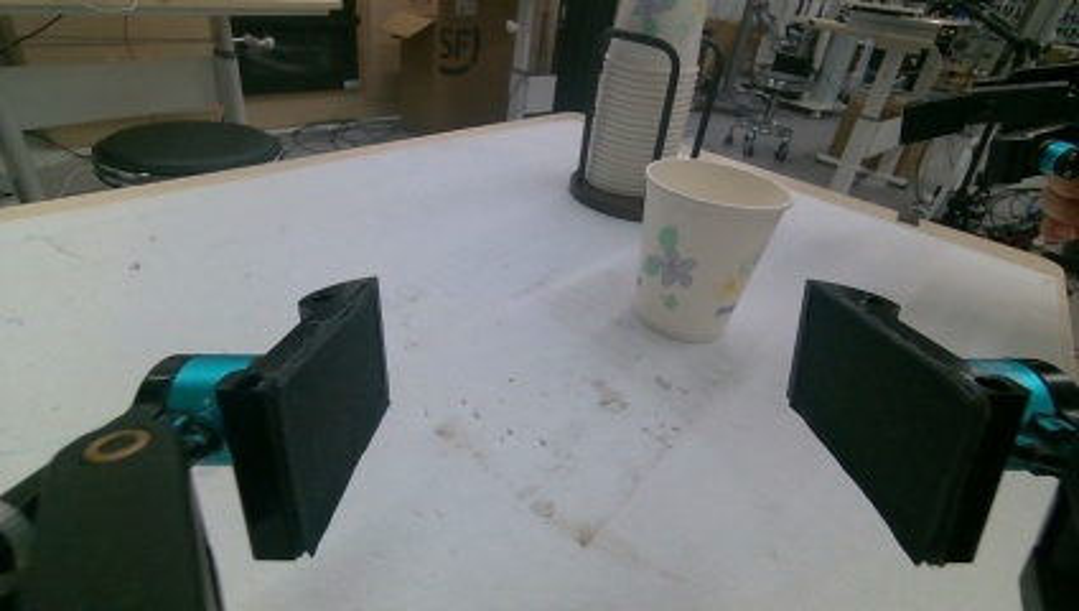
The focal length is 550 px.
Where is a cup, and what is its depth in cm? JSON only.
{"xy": [716, 207], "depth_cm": 25.2}
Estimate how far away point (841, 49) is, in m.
3.784
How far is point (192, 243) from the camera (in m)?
0.323
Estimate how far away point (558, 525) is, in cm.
19.1
